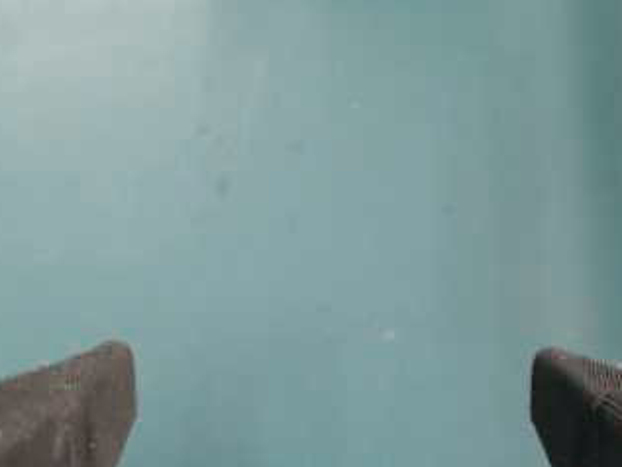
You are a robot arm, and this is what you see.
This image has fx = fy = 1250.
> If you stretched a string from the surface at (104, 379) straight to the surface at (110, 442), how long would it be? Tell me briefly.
Roughly 1 centimetre in a straight line.
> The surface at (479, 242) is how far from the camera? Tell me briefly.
Looks like 24 centimetres.
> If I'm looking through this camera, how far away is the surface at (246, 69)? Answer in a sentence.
The camera is 26 centimetres from the surface at (246, 69).
